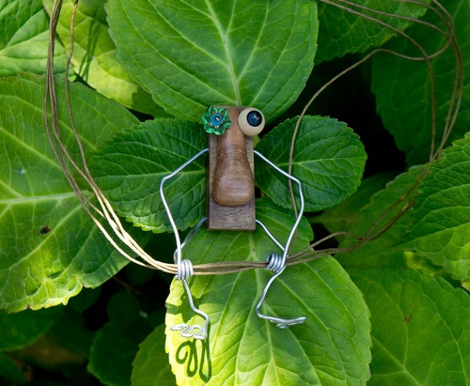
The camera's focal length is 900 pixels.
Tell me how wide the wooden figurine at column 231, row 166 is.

It's about 1.8cm across.

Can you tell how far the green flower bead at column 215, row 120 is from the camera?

I'd estimate 36.0cm.

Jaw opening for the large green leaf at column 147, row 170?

It measures about 4.6cm.

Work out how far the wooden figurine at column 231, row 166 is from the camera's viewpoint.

Estimated at 35.9cm.

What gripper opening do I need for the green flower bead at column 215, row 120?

1.2cm or so.

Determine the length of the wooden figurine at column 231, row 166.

It measures roughly 5.0cm.

